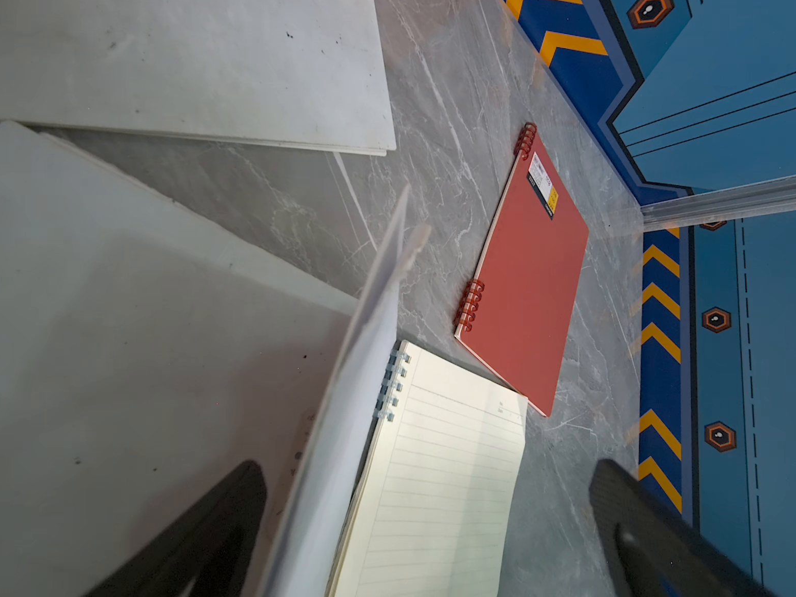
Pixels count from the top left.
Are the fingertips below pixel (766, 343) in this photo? yes
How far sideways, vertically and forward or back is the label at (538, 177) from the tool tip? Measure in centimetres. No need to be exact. 13 right, 1 up and 35 forward
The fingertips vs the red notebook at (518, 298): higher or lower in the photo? lower
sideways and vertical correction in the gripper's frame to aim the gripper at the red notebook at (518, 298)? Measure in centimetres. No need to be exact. 9 right and 9 down
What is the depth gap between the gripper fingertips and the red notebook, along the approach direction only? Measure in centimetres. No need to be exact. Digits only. 26
